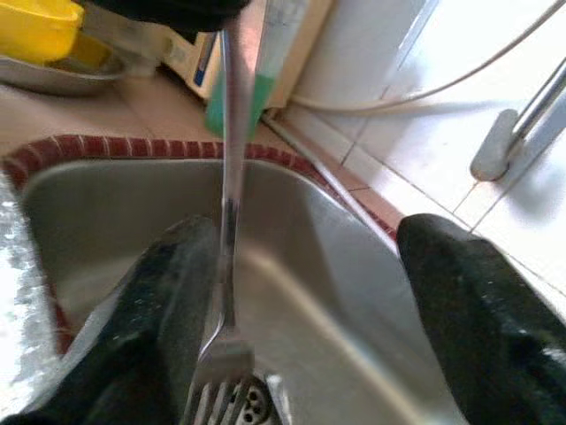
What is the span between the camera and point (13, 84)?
0.948ft

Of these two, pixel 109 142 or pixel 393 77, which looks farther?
pixel 393 77

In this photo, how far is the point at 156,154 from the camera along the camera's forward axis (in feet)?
1.056

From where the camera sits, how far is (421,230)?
8.9 cm

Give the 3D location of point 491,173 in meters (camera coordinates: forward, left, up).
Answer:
(0.328, -0.194, 0.032)

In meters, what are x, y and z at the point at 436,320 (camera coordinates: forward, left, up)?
(0.077, -0.033, -0.025)

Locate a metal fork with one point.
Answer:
(227, 257)

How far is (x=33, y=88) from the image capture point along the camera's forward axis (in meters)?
0.295

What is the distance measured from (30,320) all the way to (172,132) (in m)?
0.254

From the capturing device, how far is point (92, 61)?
1.243 ft

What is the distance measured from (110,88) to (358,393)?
42.2 cm

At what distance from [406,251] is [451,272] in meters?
0.025

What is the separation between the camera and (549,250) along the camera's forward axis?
359 millimetres

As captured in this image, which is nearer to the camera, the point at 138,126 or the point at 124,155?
the point at 124,155

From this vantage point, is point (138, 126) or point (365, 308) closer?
point (138, 126)

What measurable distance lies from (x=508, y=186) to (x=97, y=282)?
43.2 centimetres

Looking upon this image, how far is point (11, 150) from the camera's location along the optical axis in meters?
0.230

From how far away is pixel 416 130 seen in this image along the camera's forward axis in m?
0.432
